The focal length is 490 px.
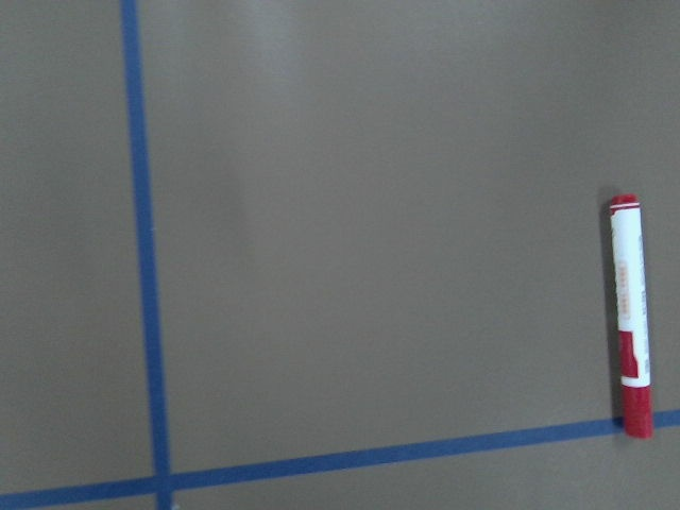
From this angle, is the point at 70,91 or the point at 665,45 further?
the point at 665,45

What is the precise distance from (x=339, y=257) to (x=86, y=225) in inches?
5.40

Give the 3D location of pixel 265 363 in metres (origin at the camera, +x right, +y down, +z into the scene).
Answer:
(-0.041, 0.059, 0.272)

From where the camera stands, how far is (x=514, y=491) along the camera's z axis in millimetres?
281

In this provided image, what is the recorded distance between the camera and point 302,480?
274 millimetres

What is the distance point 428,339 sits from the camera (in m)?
0.278

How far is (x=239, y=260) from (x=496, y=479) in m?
0.191

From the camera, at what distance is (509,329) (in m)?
0.281

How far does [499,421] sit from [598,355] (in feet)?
0.227

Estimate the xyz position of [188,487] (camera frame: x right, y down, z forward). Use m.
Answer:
(-0.083, 0.126, 0.270)

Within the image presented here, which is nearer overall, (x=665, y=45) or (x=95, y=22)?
(x=95, y=22)

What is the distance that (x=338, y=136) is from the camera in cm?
27.3

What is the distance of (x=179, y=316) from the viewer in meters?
0.268

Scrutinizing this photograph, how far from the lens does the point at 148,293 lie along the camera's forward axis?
0.883ft

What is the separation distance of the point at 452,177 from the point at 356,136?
0.192 ft

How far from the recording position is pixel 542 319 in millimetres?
282

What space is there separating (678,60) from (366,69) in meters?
0.184

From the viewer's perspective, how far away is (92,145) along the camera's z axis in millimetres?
265

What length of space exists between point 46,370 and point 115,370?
0.036 m

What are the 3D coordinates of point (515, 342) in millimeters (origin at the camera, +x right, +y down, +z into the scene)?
(100, 49, 281)
